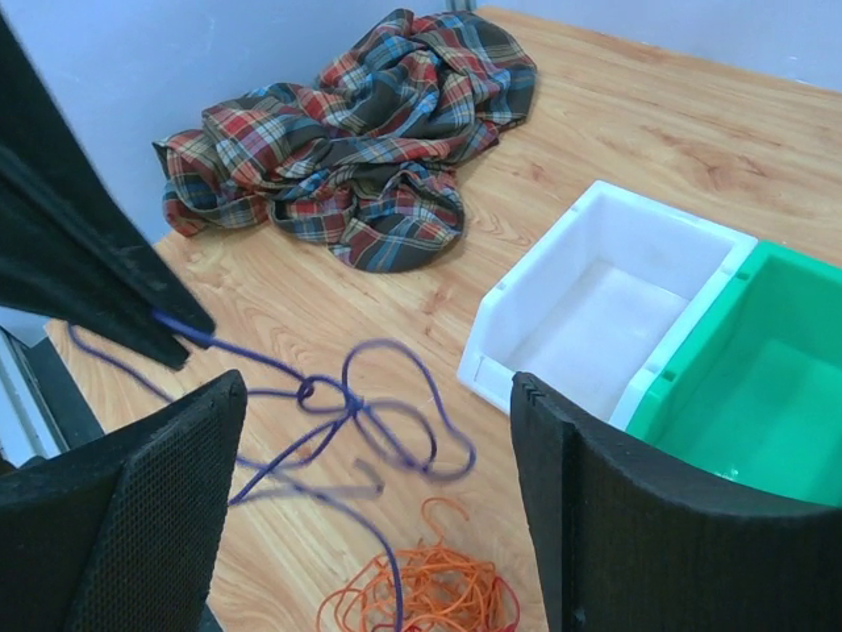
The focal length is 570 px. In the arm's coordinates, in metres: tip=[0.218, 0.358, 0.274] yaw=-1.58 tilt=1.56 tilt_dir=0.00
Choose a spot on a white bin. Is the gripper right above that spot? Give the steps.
White bin: pixel (594, 308)
Going straight down, the gripper lands at: (484, 606)
Gap right in the picture ≈ 0.107 m
Gap up in the picture ≈ 0.214 m
Picture right, in the arm's axes = (cos(yaw), sin(yaw)) = (cos(-1.58), sin(-1.58)) = (-0.009, -1.000)
Picture up, in the arm's axes = (-sin(yaw), cos(yaw)) = (1.000, -0.009)
Move = gap right · picture right + gap up · picture up = 0.107 · (-0.009, -1.000) + 0.214 · (1.000, -0.009) = (0.213, -0.109) m
New position = tip + move = (0.218, 0.358) + (0.213, -0.109) = (0.431, 0.249) m
Length of the move = √(0.213² + (-0.109)²) = 0.239 m
Lined up (within 0.02 m)? 0.239 ≥ 0.02, so no
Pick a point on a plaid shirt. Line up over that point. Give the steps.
Plaid shirt: pixel (326, 158)
Going straight down, the gripper lands at: (484, 606)
Gap right in the picture ≈ -0.110 m
Gap up in the picture ≈ 0.382 m
Picture right, in the arm's axes = (cos(yaw), sin(yaw)) = (cos(-1.58), sin(-1.58)) = (-0.009, -1.000)
Picture up, in the arm's axes = (-sin(yaw), cos(yaw)) = (1.000, -0.009)
Move = gap right · picture right + gap up · picture up = -0.110 · (-0.009, -1.000) + 0.382 · (1.000, -0.009) = (0.383, 0.107) m
New position = tip + move = (0.218, 0.358) + (0.383, 0.107) = (0.601, 0.465) m
Length of the move = √(0.383² + 0.107²) = 0.398 m
Lined up to begin with (within 0.02 m)? 0.398 ≥ 0.02, so no
